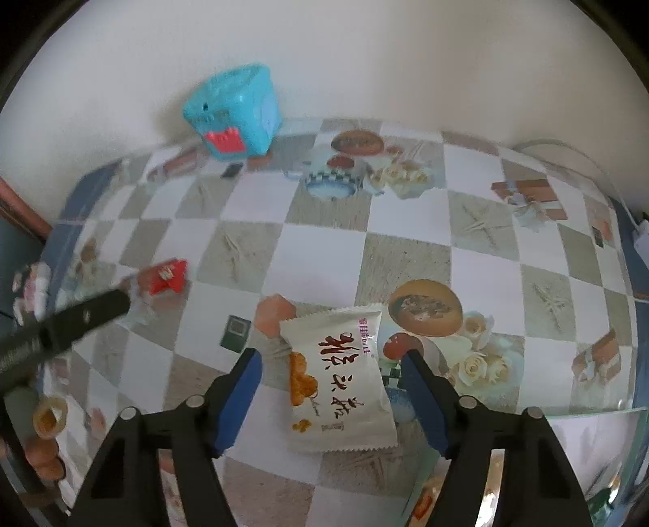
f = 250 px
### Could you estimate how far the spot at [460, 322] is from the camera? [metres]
0.155

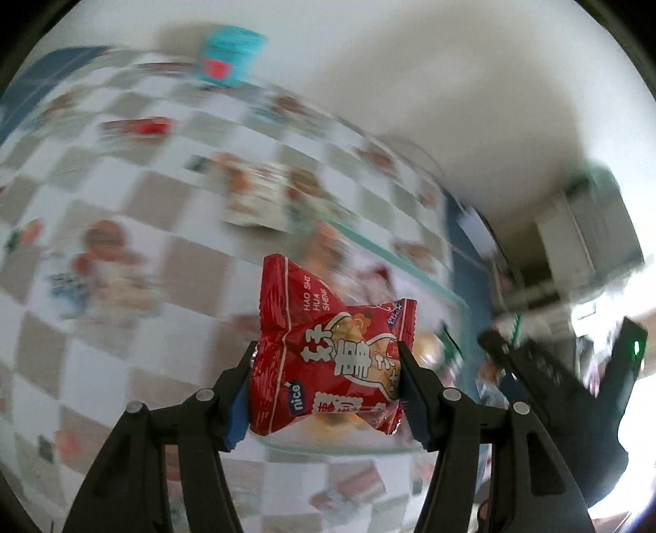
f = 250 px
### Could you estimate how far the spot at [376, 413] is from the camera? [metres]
0.095

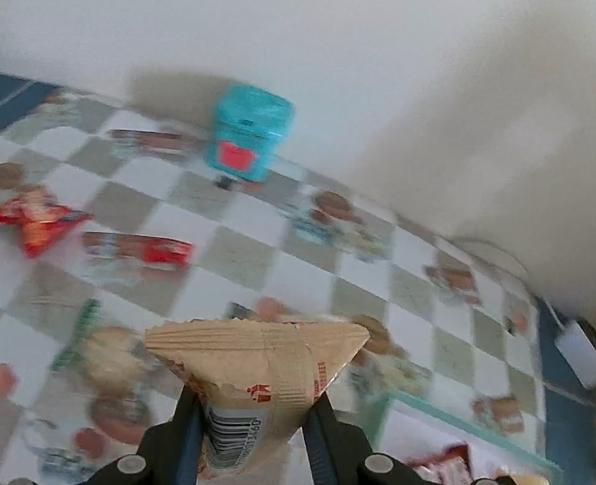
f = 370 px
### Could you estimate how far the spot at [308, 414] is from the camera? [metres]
0.100

